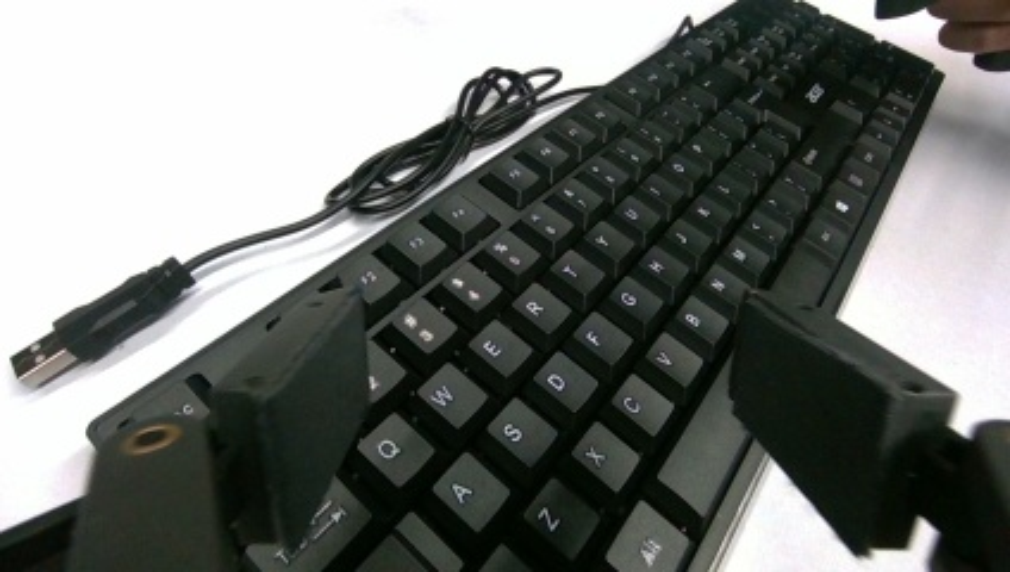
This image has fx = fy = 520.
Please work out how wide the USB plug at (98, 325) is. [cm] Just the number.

1.3

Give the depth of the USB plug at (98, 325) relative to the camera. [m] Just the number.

0.138

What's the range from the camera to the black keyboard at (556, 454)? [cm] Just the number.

13.0

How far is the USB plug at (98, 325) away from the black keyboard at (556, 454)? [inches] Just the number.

5.0

